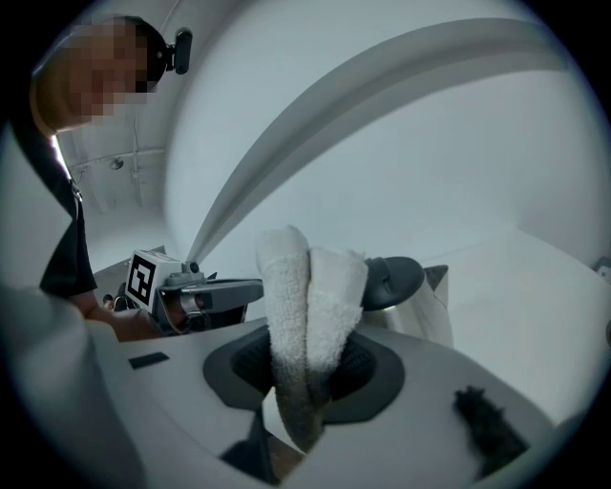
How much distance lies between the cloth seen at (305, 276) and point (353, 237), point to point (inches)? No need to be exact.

21 in.

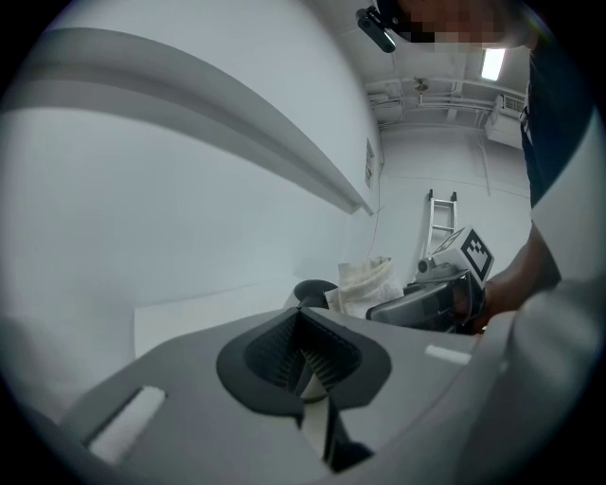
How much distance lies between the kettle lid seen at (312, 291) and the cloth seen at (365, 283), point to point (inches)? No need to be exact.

4 in.

